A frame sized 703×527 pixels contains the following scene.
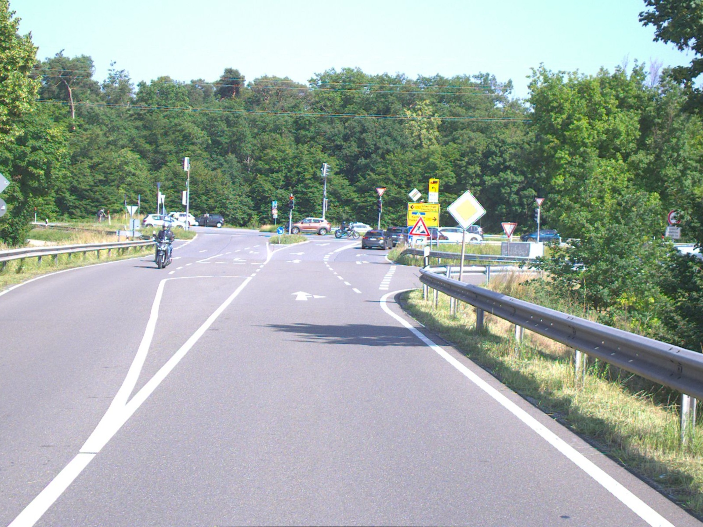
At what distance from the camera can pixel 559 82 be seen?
2685 inches

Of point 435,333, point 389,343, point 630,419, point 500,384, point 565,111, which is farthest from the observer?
point 565,111

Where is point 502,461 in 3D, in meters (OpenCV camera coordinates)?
(1.02, 1.34, 10.25)

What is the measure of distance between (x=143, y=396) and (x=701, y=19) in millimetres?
7564

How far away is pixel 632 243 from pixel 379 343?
18.0 metres

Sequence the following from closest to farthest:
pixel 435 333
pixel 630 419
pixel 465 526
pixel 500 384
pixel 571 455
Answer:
pixel 465 526, pixel 571 455, pixel 630 419, pixel 500 384, pixel 435 333

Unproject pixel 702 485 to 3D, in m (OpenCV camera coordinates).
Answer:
(2.14, 1.34, 9.21)

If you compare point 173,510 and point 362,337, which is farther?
point 362,337

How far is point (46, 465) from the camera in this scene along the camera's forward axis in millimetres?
9739

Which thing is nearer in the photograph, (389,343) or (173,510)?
(173,510)

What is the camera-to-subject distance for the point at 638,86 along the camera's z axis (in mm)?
68966

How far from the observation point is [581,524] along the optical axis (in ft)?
26.3

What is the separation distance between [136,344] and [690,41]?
801 centimetres

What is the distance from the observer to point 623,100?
68233 millimetres

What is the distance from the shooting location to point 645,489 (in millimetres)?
9154

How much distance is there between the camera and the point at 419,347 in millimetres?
19917

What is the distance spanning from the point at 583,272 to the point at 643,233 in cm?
186

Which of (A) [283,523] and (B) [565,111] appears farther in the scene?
(B) [565,111]

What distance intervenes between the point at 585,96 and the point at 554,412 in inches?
2208

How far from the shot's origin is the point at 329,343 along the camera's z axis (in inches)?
804

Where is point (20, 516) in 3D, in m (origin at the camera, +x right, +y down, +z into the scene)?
(-1.77, 1.34, 8.02)

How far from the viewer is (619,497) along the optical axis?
885cm

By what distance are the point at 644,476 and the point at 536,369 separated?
7.36 meters
